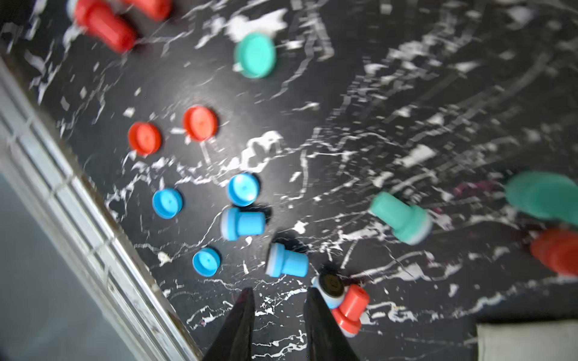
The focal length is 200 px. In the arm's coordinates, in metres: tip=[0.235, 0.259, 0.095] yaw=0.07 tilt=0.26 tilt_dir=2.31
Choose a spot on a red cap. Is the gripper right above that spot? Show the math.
Red cap: at (145, 139)
Going straight down, the gripper lands at: (298, 218)
Gap right in the image ≈ -0.139 m
Gap up in the image ≈ 0.061 m
Image right, in the arm's axes = (cos(yaw), sin(yaw)) = (cos(0.07), sin(0.07)) = (0.998, 0.070)
Image up, in the arm's axes = (-sin(yaw), cos(yaw)) = (-0.070, 0.998)
Move = gap right · image right + gap up · image up = -0.139 · (0.998, 0.070) + 0.061 · (-0.070, 0.998) = (-0.143, 0.051) m
Goal = tip + move = (0.235, 0.259) + (-0.143, 0.051) = (0.092, 0.310) m
Distance to move = √((-0.143)² + 0.051²) = 0.152 m
Lined up (within 0.02 m)? 0.152 ≥ 0.02, so no
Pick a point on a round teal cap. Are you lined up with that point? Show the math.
Round teal cap: at (256, 57)
Going straight down, the gripper lands at: (298, 218)
Gap right in the image ≈ -0.034 m
Gap up in the image ≈ 0.118 m
Image right, in the arm's axes = (cos(yaw), sin(yaw)) = (cos(0.07), sin(0.07)) = (0.998, 0.070)
Image up, in the arm's axes = (-sin(yaw), cos(yaw)) = (-0.070, 0.998)
Move = gap right · image right + gap up · image up = -0.034 · (0.998, 0.070) + 0.118 · (-0.070, 0.998) = (-0.042, 0.115) m
Goal = tip + move = (0.235, 0.259) + (-0.042, 0.115) = (0.193, 0.374) m
Distance to move = √((-0.042)² + 0.115²) = 0.122 m
Lined up (within 0.02 m)? 0.122 ≥ 0.02, so no
